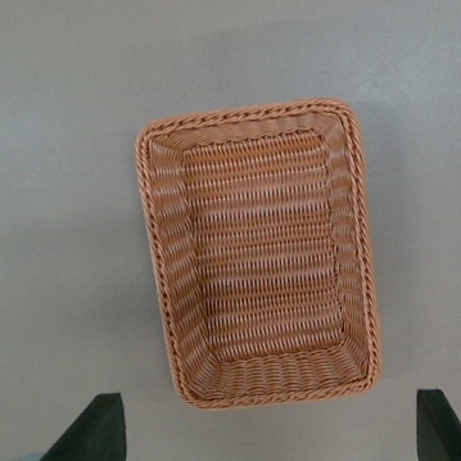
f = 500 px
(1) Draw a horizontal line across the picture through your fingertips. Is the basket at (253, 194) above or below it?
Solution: Above.
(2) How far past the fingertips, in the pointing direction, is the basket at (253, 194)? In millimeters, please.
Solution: Approximately 445 mm.
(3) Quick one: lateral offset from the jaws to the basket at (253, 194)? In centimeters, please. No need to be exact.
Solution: Left 5 cm.
